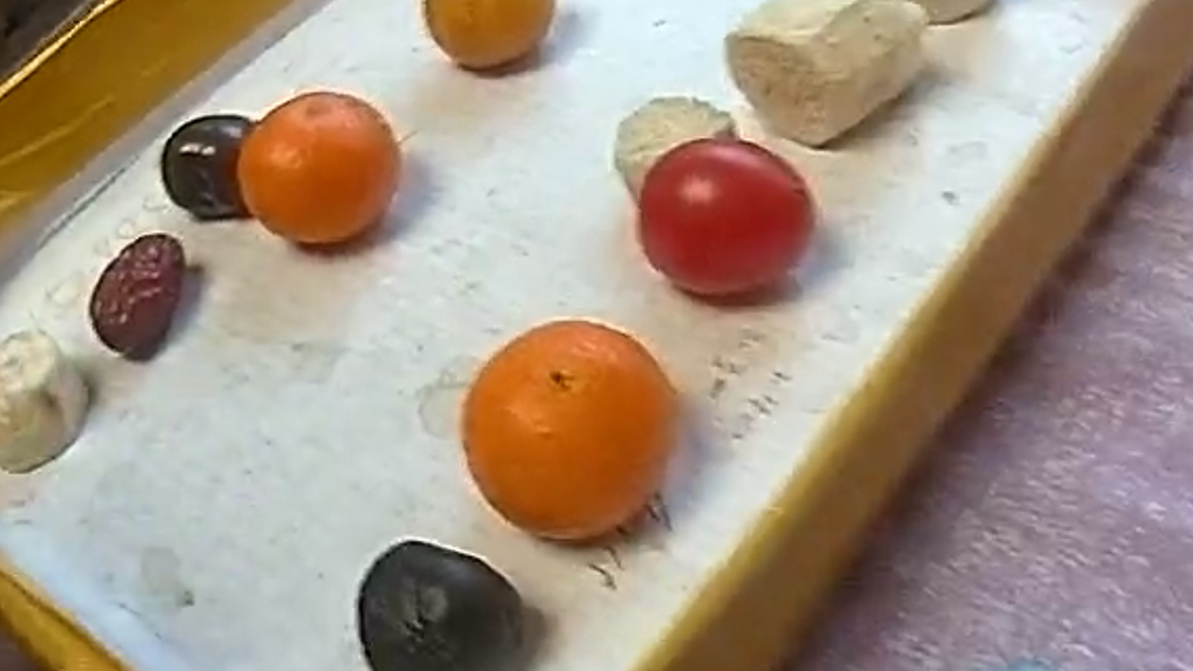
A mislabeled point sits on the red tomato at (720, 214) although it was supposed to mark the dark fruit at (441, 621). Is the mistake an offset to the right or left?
right
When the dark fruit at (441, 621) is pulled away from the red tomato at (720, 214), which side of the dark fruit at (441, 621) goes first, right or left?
left
